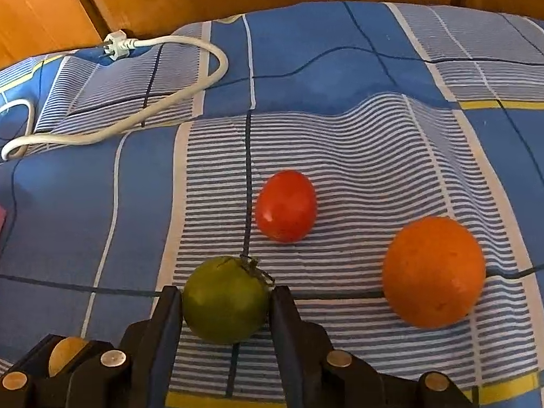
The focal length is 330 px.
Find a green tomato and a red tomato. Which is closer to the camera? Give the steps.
Green tomato: at (227, 291), depth ~ 10.9 cm
Red tomato: at (287, 198), depth ~ 13.4 cm
Compare the depths: 10.9 < 13.4
Closer to the camera: green tomato
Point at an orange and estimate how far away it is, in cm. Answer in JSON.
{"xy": [435, 262], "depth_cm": 8.9}
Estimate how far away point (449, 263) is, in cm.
8.7
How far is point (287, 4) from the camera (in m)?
0.280
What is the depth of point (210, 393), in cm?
11.4
